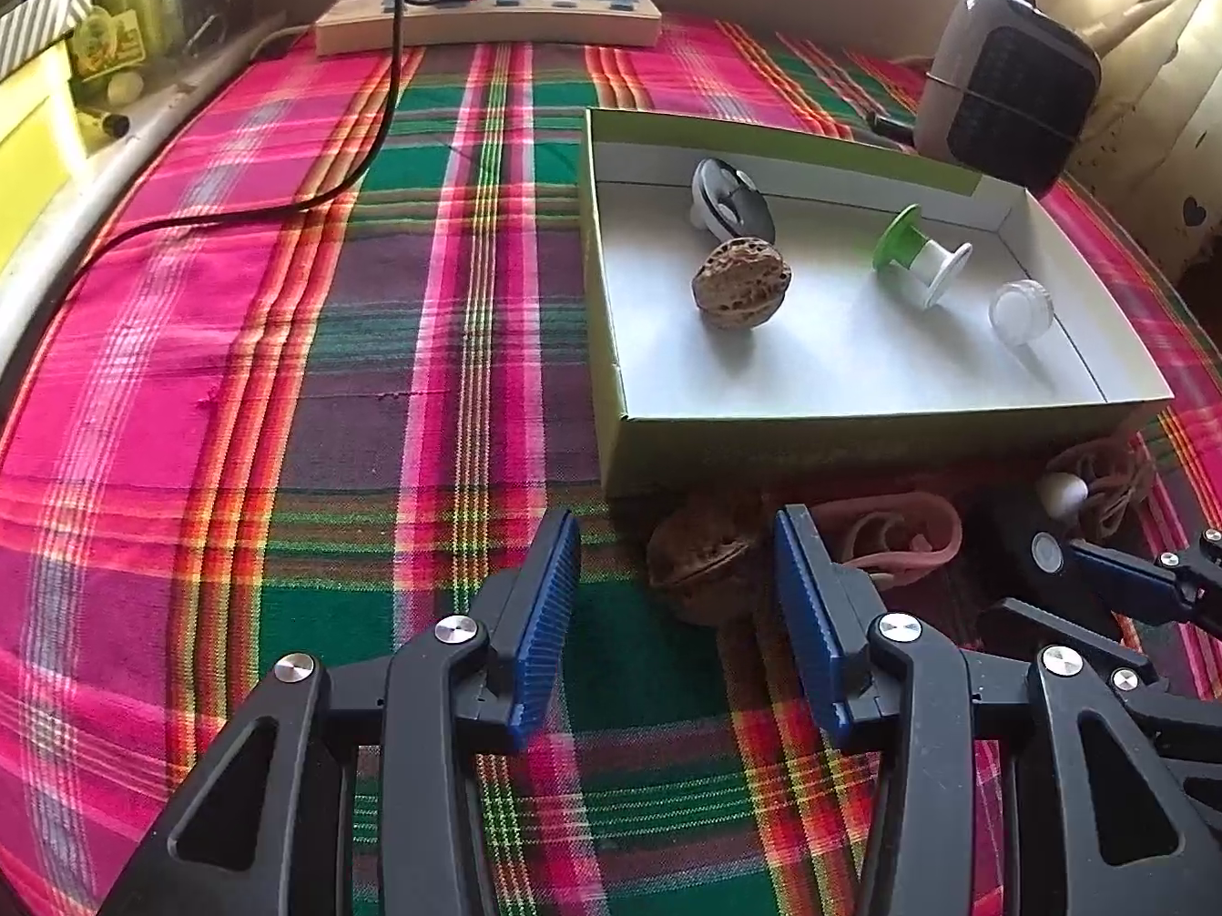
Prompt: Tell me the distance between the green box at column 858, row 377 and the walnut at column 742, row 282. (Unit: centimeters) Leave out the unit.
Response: 5.4

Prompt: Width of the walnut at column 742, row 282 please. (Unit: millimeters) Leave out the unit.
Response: 27

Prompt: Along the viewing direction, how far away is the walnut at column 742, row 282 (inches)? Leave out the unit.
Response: 6.6

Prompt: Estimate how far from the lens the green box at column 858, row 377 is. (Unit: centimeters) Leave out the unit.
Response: 18.4

